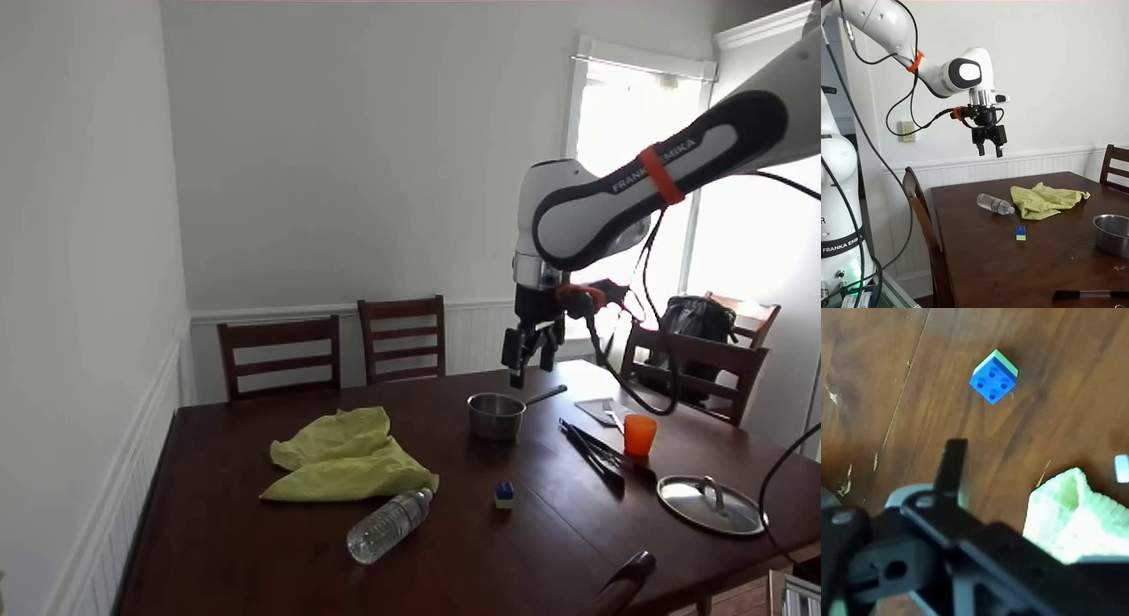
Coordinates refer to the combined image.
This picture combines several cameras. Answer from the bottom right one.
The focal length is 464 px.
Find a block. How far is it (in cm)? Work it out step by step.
Location: (994, 380)
Endpoints: (979, 393), (1010, 362)
Span in pixels = √((1010 − 979)² + (393 − 362)²) = 44 px
Actual span ≈ 4.4 cm
Depth = focal length × actual span ÷ span in pixels = 464 × 4.4 ÷ 44 = 46.4 cm
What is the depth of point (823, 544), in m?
0.097
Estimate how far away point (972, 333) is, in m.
0.470
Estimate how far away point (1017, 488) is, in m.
0.542
